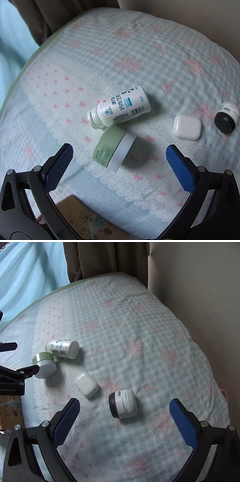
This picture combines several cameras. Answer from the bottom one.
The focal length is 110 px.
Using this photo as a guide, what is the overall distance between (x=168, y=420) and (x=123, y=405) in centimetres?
11.1

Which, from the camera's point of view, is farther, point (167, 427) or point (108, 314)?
point (108, 314)

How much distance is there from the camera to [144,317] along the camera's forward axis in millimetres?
325

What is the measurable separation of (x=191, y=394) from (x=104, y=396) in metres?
0.206

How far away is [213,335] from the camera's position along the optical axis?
1.050ft

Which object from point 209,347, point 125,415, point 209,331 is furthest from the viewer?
point 209,347

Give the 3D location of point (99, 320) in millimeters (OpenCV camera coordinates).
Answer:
(-62, -127, 333)

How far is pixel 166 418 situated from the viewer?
20.6cm

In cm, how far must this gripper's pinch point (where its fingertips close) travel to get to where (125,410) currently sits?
7.1

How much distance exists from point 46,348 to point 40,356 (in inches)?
1.73

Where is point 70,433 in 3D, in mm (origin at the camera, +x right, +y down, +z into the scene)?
(-119, 166, 210)

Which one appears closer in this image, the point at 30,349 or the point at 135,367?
the point at 135,367

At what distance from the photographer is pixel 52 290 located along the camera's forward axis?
63.5cm

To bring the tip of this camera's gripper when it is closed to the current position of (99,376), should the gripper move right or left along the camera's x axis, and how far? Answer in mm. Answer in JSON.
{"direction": "left", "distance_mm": 53}

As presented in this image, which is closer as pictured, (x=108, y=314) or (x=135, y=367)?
(x=135, y=367)

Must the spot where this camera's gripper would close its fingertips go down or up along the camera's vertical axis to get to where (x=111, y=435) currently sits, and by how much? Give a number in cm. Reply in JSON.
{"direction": "down", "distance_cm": 11.1}

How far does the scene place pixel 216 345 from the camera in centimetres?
31.8

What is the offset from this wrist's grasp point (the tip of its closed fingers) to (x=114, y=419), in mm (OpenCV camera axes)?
(-17, 77, 93)

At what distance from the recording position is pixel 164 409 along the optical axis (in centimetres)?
21.5

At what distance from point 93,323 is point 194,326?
42.9cm

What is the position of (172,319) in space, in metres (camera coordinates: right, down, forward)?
(0.172, -0.142, 0.328)

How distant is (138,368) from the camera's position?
25.9cm

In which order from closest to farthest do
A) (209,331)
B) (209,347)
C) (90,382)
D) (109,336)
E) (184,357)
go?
(90,382)
(184,357)
(109,336)
(209,331)
(209,347)

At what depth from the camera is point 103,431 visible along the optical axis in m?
0.209

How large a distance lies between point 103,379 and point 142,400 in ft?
0.328

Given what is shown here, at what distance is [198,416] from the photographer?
196 millimetres

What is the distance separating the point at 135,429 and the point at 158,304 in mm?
404
